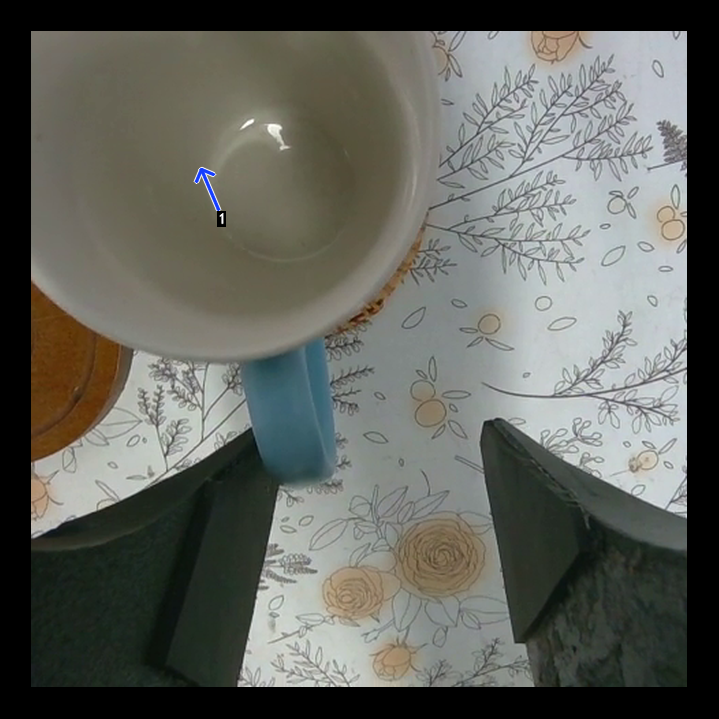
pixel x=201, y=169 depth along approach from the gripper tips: 3 inches
